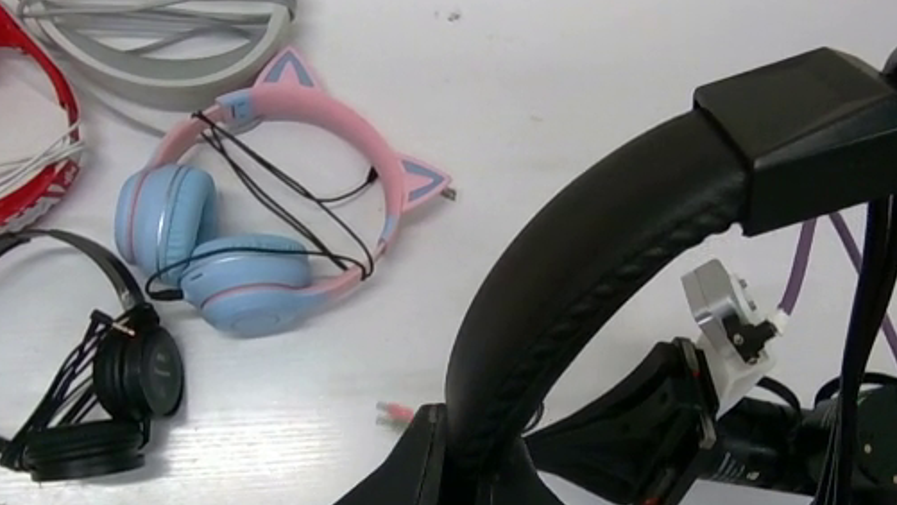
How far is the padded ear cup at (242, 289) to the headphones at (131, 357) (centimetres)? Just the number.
8.2

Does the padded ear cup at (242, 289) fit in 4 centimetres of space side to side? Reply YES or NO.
NO

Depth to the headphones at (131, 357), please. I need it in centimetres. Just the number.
45.2

